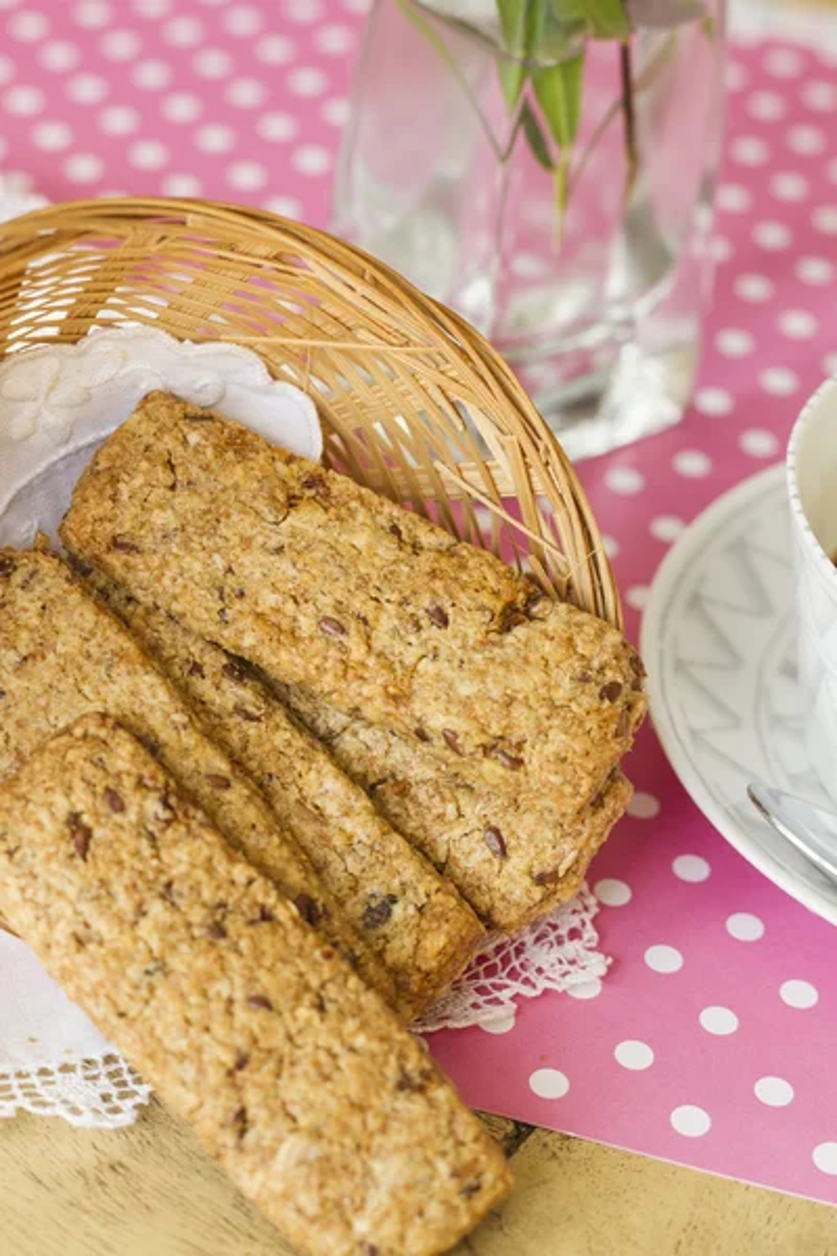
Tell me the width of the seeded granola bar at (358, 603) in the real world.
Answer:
about 4.3 centimeters
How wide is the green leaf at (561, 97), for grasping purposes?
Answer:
about 1.1 centimeters
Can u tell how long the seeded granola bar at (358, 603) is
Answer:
about 12.7 centimeters
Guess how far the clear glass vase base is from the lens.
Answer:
about 63.6 centimeters
